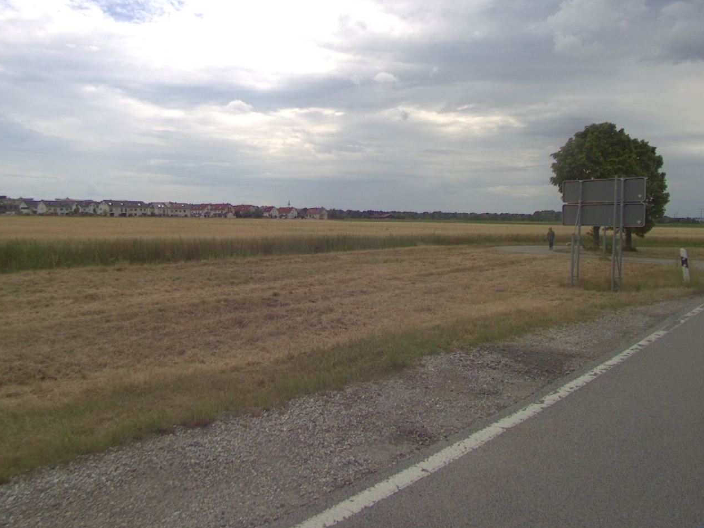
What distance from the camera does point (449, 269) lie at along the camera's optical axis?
1956 centimetres

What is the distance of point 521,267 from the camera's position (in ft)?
69.9

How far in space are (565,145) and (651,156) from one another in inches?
340

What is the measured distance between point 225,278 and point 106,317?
596 centimetres

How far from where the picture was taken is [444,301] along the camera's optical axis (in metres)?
12.0

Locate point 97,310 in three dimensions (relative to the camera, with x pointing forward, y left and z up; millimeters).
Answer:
(9536, 4549, -809)

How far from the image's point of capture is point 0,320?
27.0 feet

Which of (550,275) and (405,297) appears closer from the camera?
(405,297)

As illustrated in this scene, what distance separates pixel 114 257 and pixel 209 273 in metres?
5.02

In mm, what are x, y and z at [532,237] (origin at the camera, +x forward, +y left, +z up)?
(52982, -16347, 2400)

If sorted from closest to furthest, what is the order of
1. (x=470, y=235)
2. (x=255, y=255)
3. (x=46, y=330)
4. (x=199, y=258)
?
(x=46, y=330), (x=199, y=258), (x=255, y=255), (x=470, y=235)

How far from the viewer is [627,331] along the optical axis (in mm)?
8879

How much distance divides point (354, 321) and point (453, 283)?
746 cm

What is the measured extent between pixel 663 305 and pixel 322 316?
22.3 feet

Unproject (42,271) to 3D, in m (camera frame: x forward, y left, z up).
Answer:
(14.75, 8.68, -0.23)

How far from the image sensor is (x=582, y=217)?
16.3 metres

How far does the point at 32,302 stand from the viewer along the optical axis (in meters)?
10.2

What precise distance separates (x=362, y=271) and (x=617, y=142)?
28.4 metres

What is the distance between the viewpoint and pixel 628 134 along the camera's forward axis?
38.0 meters

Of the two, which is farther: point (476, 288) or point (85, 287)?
point (476, 288)

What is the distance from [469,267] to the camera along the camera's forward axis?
21218 mm

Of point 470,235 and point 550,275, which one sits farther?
point 470,235

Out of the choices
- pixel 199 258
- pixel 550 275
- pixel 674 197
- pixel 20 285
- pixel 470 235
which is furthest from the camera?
pixel 470 235
